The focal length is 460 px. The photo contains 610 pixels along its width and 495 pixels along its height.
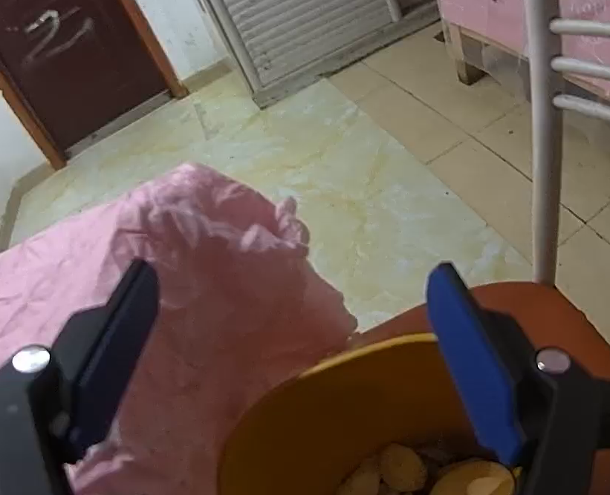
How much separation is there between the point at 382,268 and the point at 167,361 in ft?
3.187

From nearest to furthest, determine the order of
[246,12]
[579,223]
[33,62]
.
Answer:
[579,223] < [246,12] < [33,62]

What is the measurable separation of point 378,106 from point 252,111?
0.609m

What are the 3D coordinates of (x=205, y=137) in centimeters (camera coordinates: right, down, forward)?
(-44.4, -48.2, 195.9)

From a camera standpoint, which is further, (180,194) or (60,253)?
(180,194)

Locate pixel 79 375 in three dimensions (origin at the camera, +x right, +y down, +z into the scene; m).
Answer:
(-0.041, 0.026, 0.076)

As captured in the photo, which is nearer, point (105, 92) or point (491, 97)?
point (491, 97)

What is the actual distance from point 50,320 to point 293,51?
5.931 feet

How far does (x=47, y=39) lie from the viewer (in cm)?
194.6

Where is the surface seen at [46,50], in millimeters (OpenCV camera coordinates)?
(-1383, -989, 1975)

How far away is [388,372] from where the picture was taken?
32.9 centimetres

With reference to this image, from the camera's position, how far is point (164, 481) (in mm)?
204

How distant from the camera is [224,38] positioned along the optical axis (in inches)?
66.43

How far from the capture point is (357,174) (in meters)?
1.451

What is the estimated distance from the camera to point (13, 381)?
6.9 centimetres

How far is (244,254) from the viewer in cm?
33.9

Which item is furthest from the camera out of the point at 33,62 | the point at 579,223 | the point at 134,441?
the point at 33,62

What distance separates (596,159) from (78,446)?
135.6 centimetres

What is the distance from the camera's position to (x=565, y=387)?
0.237 feet

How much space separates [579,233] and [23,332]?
1.136 metres

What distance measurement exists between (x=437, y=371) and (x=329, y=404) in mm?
86

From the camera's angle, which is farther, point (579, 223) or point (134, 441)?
point (579, 223)

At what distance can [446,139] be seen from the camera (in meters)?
1.395
